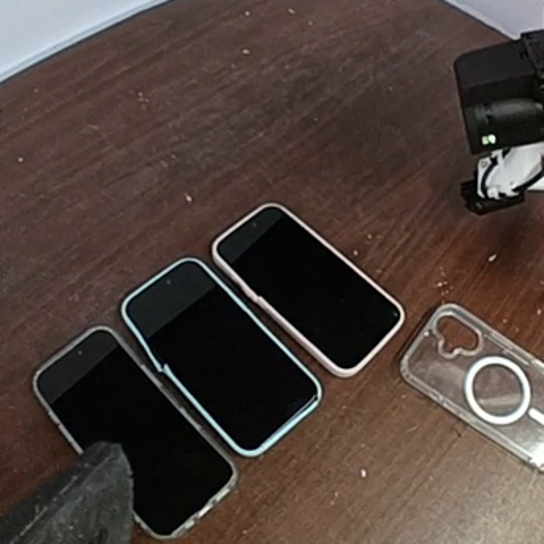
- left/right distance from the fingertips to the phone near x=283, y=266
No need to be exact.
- Left 49 mm
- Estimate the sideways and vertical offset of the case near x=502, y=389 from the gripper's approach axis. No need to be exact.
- Right 121 mm, down 200 mm
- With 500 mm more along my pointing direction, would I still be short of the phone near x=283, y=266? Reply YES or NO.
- NO
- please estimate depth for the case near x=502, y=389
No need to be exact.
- 384 mm
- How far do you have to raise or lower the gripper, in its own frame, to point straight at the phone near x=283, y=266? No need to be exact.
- Down 126 mm
